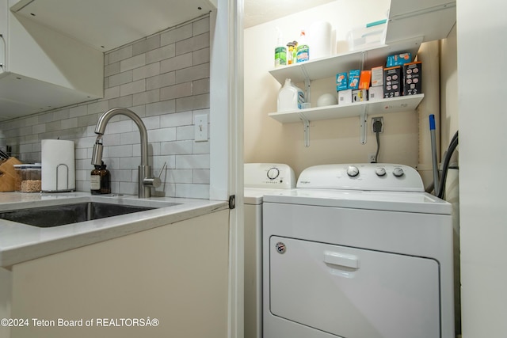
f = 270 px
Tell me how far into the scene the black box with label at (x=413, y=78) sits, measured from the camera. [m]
~1.74 m
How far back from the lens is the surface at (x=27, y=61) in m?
~1.35 m
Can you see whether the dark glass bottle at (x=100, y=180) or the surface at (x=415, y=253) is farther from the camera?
the dark glass bottle at (x=100, y=180)
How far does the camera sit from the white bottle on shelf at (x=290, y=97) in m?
~2.14 m
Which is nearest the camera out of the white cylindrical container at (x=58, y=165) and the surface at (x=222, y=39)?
the surface at (x=222, y=39)
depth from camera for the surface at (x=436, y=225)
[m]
~1.18 m
